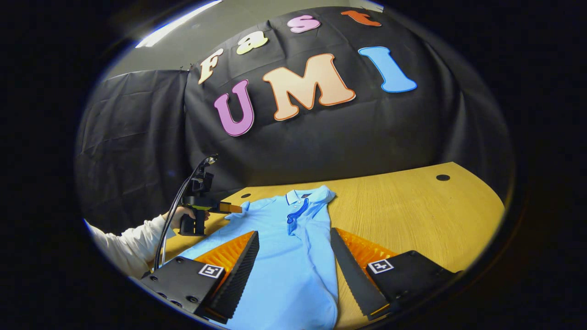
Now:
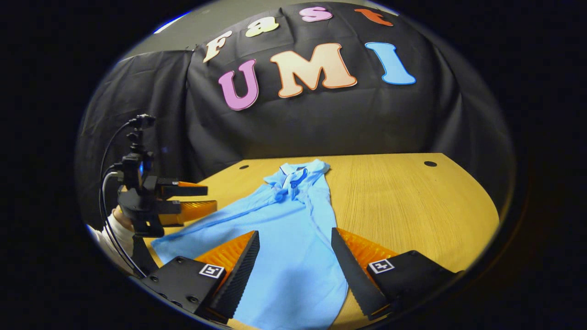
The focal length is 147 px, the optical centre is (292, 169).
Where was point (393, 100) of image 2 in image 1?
[395, 110]
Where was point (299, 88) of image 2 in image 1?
[295, 108]
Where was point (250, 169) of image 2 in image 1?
[253, 197]
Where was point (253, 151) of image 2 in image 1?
[255, 178]
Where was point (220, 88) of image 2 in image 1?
[216, 112]
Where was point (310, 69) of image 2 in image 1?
[304, 86]
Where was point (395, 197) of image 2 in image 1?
[406, 226]
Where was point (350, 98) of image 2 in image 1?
[350, 114]
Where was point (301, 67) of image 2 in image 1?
[295, 84]
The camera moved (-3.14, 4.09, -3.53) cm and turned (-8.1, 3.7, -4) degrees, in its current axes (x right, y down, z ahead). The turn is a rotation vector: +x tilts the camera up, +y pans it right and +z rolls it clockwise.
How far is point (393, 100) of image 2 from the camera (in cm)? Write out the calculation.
Same point in image 1: (395, 110)
Lens distortion: too large to triangulate
Depth by eye ≈ 44.3 cm
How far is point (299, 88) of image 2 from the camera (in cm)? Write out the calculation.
Same point in image 1: (295, 108)
Lens distortion: too large to triangulate
Depth by eye ≈ 56.2 cm
